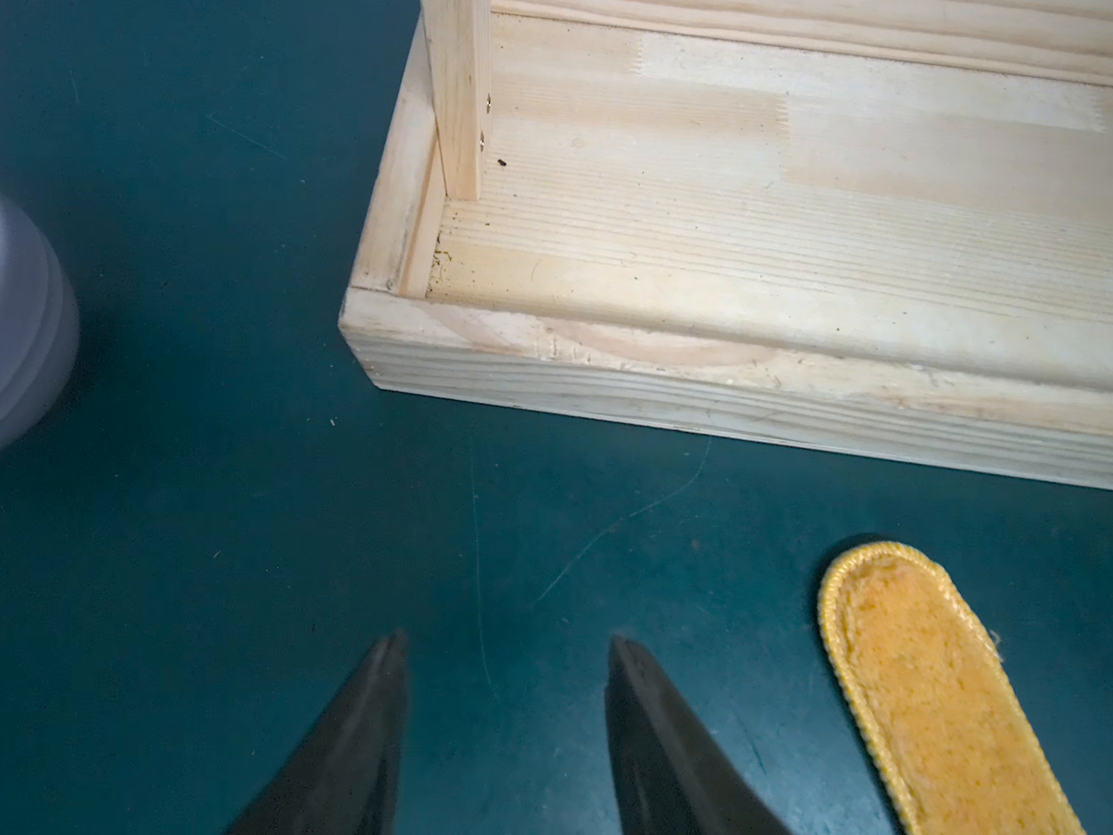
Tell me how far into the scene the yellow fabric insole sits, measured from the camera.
Roughly 16.9cm.
